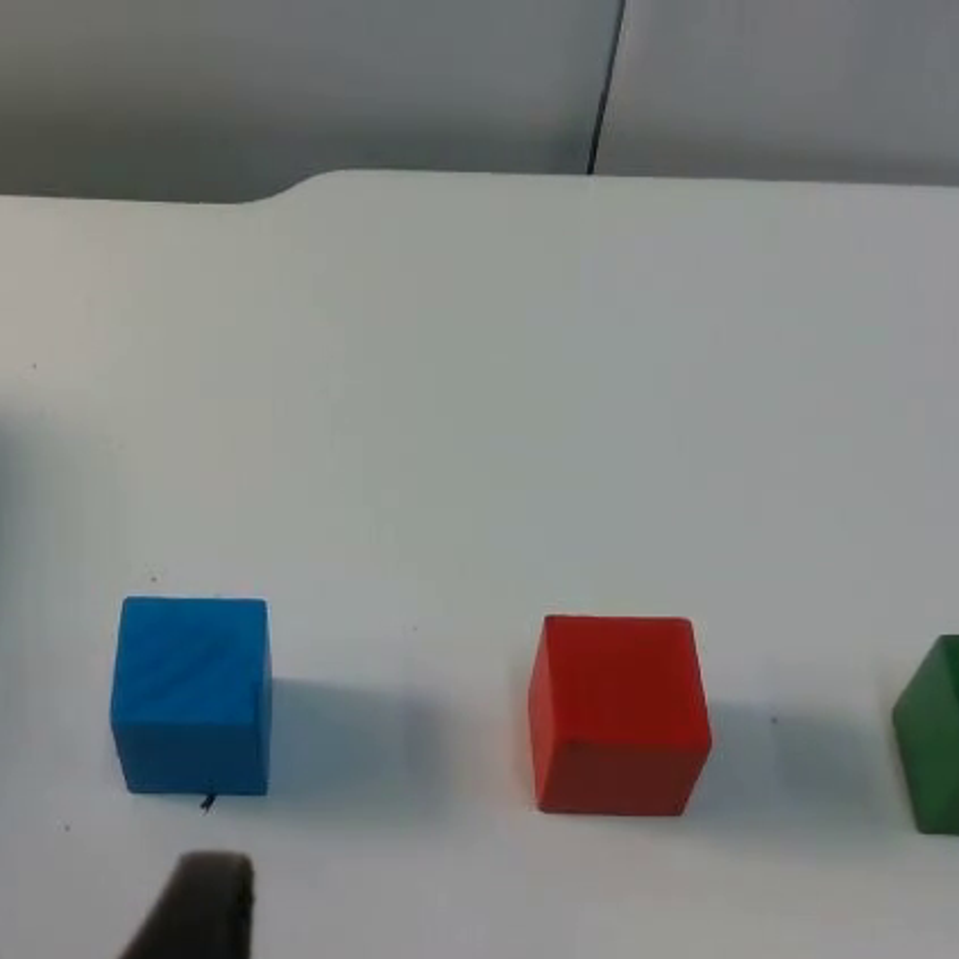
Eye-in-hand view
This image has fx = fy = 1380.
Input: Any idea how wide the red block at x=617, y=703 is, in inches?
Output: Roughly 2.1 in.
